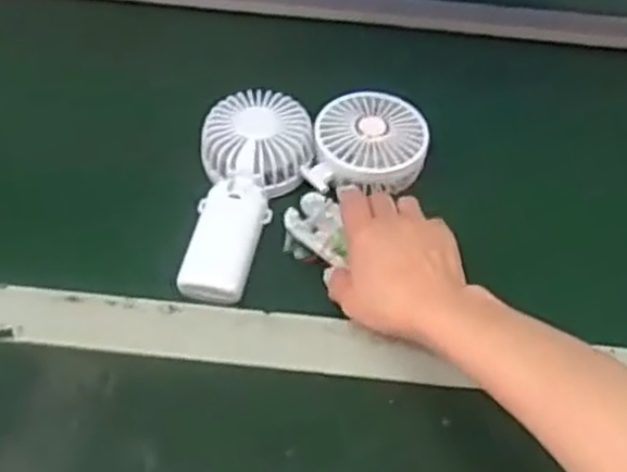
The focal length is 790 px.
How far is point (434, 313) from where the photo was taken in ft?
1.452

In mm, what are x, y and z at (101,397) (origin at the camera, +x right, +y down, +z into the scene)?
(-124, 94, 477)

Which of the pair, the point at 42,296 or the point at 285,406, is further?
the point at 42,296

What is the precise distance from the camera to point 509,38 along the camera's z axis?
2.607 feet

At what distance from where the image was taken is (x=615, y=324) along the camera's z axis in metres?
0.777

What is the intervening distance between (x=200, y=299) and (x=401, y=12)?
43.1 cm

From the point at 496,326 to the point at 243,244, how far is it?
0.199 m

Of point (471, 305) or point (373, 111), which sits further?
point (373, 111)

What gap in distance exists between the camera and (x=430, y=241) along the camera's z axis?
0.507 metres

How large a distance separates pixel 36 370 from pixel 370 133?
0.288m

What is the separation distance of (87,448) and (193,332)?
0.092m

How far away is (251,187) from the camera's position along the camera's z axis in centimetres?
57.7

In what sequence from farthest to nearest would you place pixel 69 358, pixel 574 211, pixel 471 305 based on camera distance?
pixel 574 211, pixel 69 358, pixel 471 305

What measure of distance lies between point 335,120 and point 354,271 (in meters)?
0.155

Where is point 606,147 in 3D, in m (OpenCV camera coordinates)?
(0.288, -0.087, 0.758)

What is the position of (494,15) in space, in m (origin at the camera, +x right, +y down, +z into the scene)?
(0.188, -0.227, 0.792)

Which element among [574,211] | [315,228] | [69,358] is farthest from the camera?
[574,211]

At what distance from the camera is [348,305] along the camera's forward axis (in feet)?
1.673

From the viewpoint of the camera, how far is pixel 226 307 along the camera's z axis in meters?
0.533

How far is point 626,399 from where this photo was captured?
1.179 ft

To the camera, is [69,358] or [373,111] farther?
[373,111]

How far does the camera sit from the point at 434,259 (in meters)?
0.487
